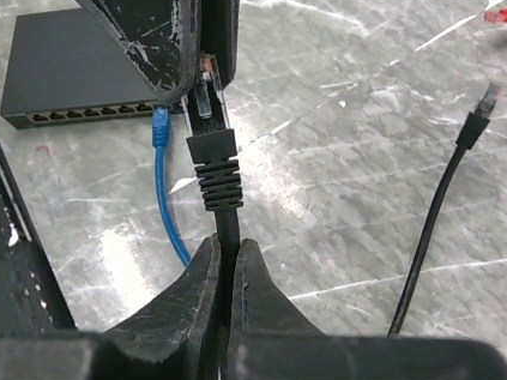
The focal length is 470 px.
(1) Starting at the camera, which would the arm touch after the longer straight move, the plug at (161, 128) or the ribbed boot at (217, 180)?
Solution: the plug
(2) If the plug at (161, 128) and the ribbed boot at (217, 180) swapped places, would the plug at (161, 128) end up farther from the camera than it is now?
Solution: no
